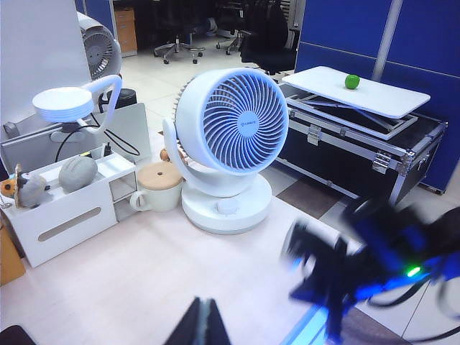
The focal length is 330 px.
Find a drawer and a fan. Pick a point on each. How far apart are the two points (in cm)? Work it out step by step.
Drawer: at (125, 14), depth ≈ 420.1 cm
Fan: at (231, 126), depth ≈ 57.9 cm
Offset in the image plane ≈ 240.5 cm
Depth offset = 420.1 - 57.9 = 362.2 cm
Distance = sqrt(offset in the image plane^2 + depth offset^2) = sqrt(240.5^2 + 362.2^2) = 434.8 cm
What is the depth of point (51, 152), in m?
0.720
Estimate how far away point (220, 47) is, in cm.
505.8
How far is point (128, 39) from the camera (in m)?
4.385
